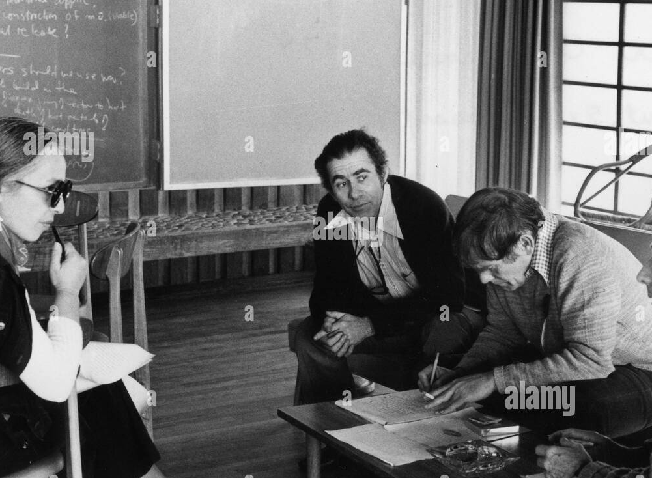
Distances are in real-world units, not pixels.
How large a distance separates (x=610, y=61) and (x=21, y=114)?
334 centimetres

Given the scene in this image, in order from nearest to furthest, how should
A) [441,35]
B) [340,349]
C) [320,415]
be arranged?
[320,415]
[340,349]
[441,35]

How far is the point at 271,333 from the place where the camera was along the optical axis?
5.29m

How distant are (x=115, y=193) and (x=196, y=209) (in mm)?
488

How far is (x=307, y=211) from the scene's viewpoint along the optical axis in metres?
5.89

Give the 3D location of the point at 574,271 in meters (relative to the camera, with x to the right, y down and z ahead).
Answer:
(0.61, 0.08, 2.54)

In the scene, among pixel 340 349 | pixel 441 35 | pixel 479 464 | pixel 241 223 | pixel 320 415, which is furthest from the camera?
pixel 441 35

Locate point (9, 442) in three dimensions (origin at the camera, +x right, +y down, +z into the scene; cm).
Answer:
(-67, 43, 220)

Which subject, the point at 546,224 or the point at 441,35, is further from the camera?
the point at 441,35

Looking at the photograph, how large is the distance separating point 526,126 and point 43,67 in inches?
114

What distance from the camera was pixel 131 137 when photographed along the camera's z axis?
5.47 m

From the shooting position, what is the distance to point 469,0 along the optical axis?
6479 mm

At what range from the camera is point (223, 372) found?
460cm

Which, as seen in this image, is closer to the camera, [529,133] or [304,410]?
[304,410]

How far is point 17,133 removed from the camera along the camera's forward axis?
7.60ft

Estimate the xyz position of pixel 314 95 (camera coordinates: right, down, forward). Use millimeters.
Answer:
(-63, -823, 5938)

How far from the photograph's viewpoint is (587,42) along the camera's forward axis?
20.3 ft

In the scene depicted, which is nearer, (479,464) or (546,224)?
(479,464)

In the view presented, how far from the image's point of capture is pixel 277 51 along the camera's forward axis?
5.78 meters

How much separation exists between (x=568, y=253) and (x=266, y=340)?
110 inches

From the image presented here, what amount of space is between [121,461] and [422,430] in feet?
2.33

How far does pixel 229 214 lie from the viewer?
18.9ft

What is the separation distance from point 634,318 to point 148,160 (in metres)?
3.49
